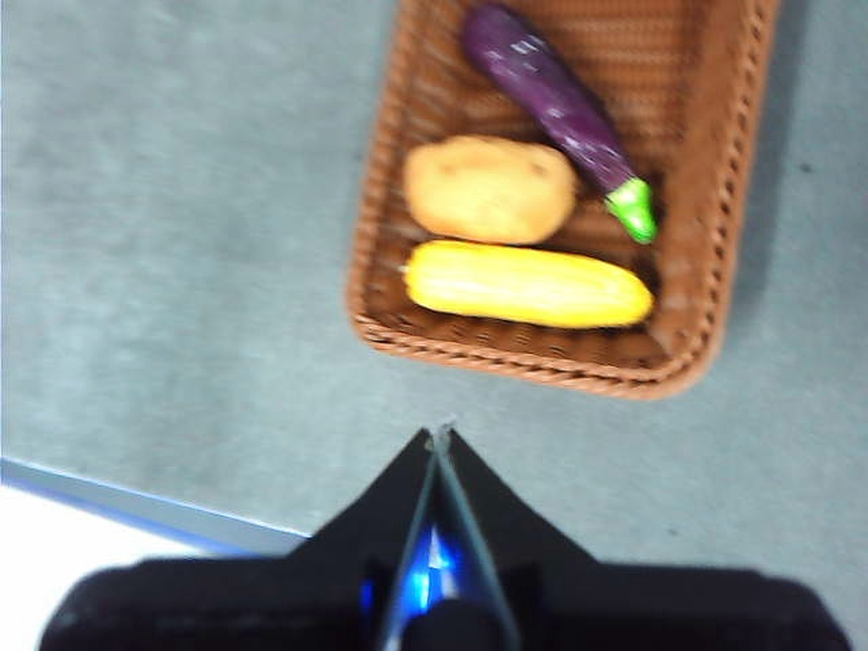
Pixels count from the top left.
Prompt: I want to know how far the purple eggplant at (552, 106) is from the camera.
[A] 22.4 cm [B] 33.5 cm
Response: B

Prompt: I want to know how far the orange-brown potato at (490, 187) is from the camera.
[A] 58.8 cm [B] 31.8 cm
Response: B

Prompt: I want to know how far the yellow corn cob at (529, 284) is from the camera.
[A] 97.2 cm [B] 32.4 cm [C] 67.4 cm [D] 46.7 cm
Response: B

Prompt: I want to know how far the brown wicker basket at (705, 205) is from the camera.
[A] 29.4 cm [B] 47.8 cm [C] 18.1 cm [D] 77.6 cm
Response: A

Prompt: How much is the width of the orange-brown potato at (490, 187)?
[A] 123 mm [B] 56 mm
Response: B

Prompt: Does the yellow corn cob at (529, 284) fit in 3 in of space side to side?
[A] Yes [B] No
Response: A

